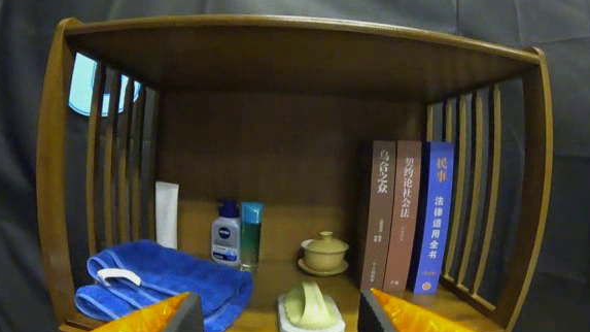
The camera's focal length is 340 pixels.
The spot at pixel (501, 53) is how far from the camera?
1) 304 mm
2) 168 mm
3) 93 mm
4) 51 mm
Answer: 1
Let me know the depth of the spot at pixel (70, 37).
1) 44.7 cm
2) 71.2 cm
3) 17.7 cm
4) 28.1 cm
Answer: 4
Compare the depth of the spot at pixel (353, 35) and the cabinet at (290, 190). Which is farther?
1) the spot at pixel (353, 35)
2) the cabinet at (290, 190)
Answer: 2
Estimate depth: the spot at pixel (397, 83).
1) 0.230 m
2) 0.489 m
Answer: 2
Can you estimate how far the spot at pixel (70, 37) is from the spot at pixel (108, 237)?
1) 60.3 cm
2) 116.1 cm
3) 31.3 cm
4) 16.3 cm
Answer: 3
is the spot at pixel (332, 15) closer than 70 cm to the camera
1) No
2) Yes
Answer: 1
